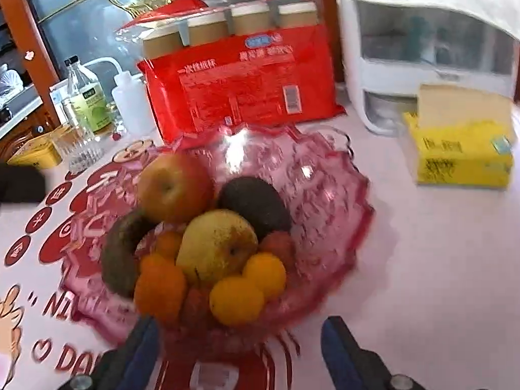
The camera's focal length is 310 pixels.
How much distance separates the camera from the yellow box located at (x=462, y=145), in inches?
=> 10.5 in
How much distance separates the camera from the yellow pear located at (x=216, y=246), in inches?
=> 8.8 in
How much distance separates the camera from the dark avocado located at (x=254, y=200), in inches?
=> 10.6 in
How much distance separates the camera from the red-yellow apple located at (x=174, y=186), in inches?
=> 10.0 in
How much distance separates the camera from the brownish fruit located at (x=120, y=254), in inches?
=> 9.8 in
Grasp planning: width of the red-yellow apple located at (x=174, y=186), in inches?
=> 2.7 in
